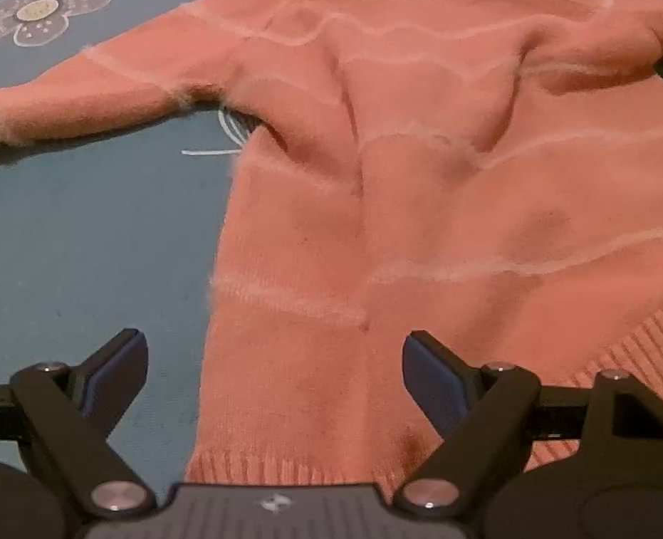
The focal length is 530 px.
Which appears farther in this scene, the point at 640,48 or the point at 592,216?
the point at 640,48

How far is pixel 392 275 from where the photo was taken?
238 mm

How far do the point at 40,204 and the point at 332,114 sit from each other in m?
0.198

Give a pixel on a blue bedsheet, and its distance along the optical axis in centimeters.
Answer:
(53,233), 28.9 centimeters

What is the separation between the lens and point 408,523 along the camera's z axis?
2.33 inches

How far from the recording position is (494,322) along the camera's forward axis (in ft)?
0.794

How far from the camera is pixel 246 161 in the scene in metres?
0.309

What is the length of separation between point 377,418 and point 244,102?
22.2 cm

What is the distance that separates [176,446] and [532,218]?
22.4 cm

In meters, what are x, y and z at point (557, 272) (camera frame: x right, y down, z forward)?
(0.124, 0.004, 0.272)

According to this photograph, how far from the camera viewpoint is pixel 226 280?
253mm

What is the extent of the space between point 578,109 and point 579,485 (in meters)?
0.368

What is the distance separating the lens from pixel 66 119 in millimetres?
323

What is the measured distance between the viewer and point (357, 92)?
1.022ft

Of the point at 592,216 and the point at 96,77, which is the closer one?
the point at 592,216

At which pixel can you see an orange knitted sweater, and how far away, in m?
[459,176], 0.289 m

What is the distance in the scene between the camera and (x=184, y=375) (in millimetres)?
242

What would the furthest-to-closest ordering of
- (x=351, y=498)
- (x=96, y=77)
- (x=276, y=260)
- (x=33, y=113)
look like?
(x=96, y=77) > (x=33, y=113) > (x=276, y=260) > (x=351, y=498)

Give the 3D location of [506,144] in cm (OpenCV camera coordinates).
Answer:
(11.8, -8.1, 33.5)
